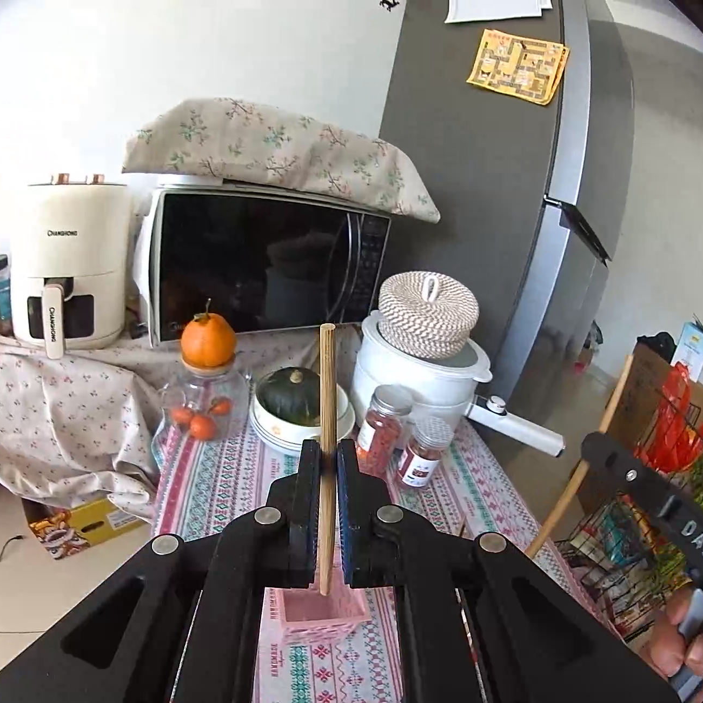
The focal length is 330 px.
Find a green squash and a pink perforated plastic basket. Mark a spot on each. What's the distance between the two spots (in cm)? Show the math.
Green squash: pixel (289, 393), depth ~ 49.3 cm
Pink perforated plastic basket: pixel (316, 623), depth ~ 20.7 cm
Offset in the image plane ~ 17.1 cm
Depth offset = 49.3 - 20.7 = 28.6 cm
Total distance = sqrt(offset in the image plane**2 + depth offset**2) = sqrt(17.1**2 + 28.6**2) = 33.3 cm
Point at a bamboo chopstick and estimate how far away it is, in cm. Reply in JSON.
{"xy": [328, 362], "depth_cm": 15.1}
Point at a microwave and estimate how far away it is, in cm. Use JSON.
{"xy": [274, 257], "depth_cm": 54.6}
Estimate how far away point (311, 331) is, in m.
0.719
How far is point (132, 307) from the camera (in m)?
0.592
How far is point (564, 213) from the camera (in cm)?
48.4
